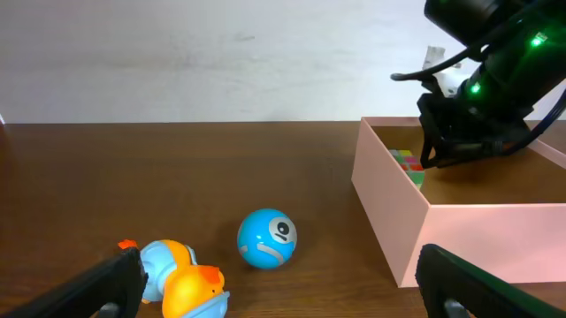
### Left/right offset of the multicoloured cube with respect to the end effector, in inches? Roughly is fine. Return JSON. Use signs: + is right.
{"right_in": 6}

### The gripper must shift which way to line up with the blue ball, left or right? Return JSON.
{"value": "left"}

